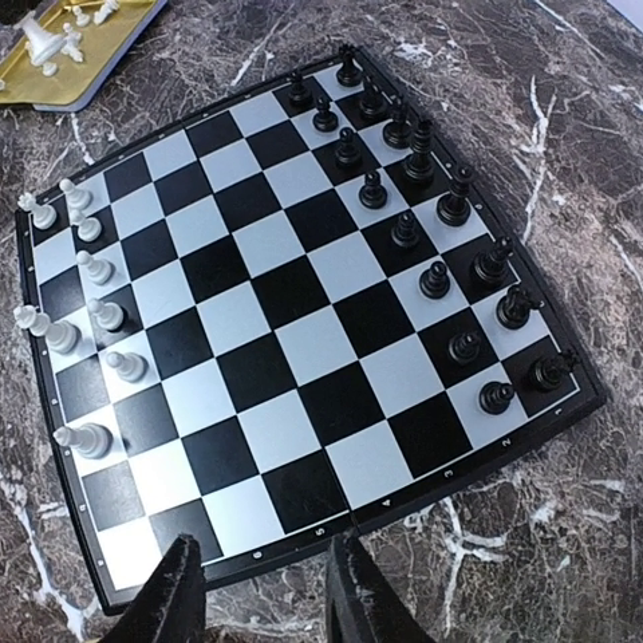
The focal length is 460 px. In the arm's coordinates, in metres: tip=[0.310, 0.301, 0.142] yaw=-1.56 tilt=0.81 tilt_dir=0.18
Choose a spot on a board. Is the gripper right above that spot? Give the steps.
Board: at (300, 411)
Where the gripper would land: (310, 517)
Error right in the picture ≈ -0.003 m
Error up in the picture ≈ 0.050 m
Picture right, in the arm's axes = (cos(yaw), sin(yaw)) = (cos(-1.56), sin(-1.56)) = (0.011, -1.000)
Picture up, in the arm's axes = (-sin(yaw), cos(yaw)) = (1.000, 0.011)
Move = error right × picture right + error up × picture up = -0.003 × (0.011, -1.000) + 0.050 × (1.000, 0.011) = (0.050, 0.004) m
Goal = tip + move = (0.310, 0.301) + (0.050, 0.004) = (0.360, 0.305) m
Distance to move = √(0.050² + 0.004²) = 0.050 m
Lined up (within 0.02 m)? 0.050 ≥ 0.02, so no
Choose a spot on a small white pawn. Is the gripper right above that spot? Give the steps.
Small white pawn: at (90, 441)
Where the gripper would land: (310, 517)
Error right in the picture ≈ -0.111 m
Error up in the picture ≈ 0.035 m
Picture right, in the arm's axes = (cos(yaw), sin(yaw)) = (cos(-1.56), sin(-1.56)) = (0.011, -1.000)
Picture up, in the arm's axes = (-sin(yaw), cos(yaw)) = (1.000, 0.011)
Move = error right × picture right + error up × picture up = -0.111 × (0.011, -1.000) + 0.035 × (1.000, 0.011) = (0.034, 0.111) m
Goal = tip + move = (0.310, 0.301) + (0.034, 0.111) = (0.344, 0.412) m
Distance to move = √(0.034² + 0.111²) = 0.116 m
Lined up (within 0.02 m)? 0.116 ≥ 0.02, so no
